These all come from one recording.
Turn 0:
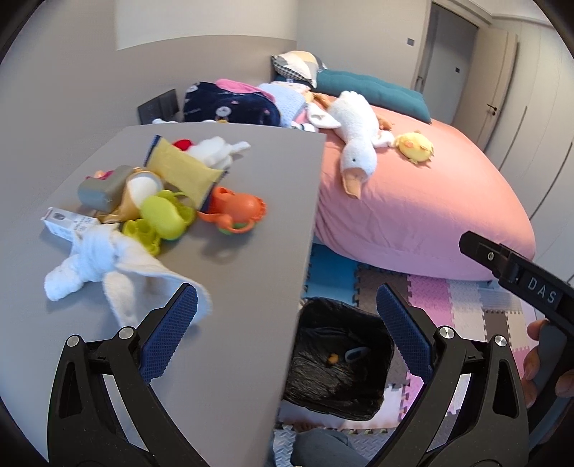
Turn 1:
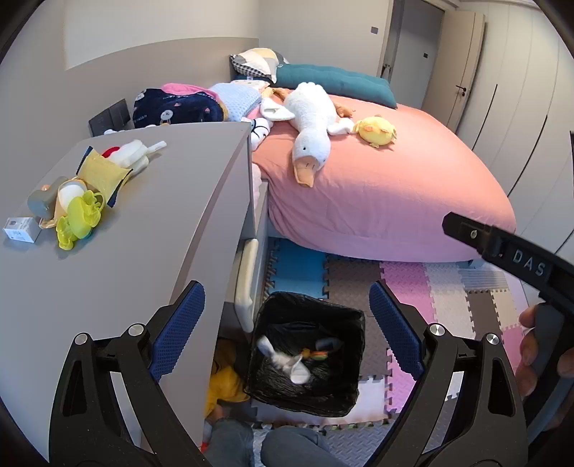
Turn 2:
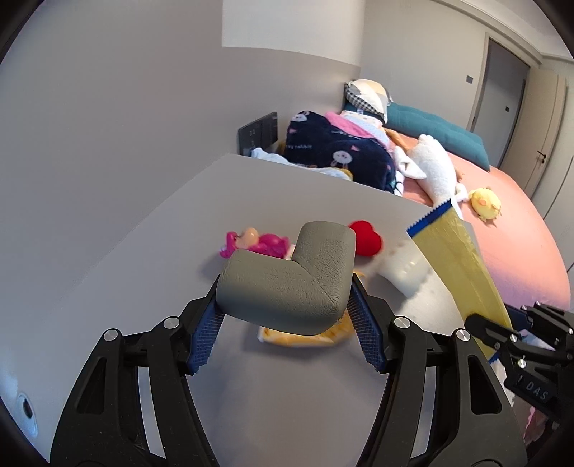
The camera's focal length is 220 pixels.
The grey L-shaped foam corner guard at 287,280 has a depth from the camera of 93 mm.
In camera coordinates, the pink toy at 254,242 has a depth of 209 mm.
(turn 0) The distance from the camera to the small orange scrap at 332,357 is 758 mm.
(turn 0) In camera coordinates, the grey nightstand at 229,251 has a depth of 200 mm.
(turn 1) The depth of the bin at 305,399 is 564 mm.
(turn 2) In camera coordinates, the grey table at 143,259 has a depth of 224 mm.
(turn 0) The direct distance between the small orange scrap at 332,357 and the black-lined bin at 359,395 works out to 204 mm.
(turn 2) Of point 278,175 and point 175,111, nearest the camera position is point 175,111.
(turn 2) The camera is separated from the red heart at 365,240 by 237 mm.
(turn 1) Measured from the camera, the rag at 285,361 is 726 mm away.
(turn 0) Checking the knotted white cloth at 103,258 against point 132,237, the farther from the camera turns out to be point 132,237.
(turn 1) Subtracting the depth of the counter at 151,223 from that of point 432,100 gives 2127 mm.
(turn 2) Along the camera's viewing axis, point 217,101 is 338 mm out.
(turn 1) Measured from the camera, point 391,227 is 891 mm away.
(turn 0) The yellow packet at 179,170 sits 214 mm from the camera.
